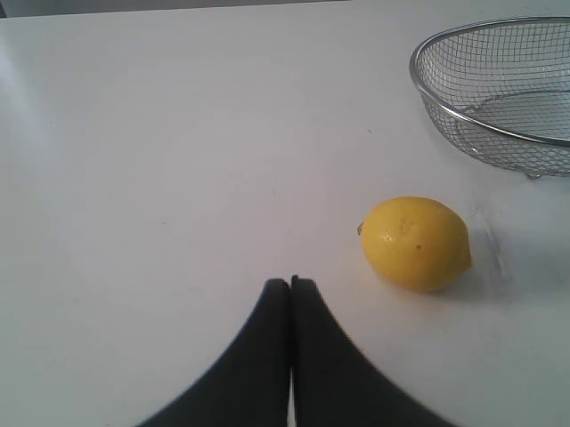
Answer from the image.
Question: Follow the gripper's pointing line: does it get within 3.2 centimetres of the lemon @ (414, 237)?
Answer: no

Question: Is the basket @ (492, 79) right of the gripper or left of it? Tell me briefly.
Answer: Right, no doubt.

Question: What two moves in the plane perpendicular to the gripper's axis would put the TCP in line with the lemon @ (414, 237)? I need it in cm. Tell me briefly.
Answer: The gripper should go 6.9 centimetres right and 3.4 centimetres down.

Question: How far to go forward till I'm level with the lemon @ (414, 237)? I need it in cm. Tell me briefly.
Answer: 11.3 centimetres.

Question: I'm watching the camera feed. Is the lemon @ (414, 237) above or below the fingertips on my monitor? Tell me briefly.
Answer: The lemon @ (414, 237) appears above the fingertips in the camera image.

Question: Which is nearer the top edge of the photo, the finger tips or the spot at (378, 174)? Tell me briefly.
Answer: The spot at (378, 174) is nearer the top of the photo than the finger tips.

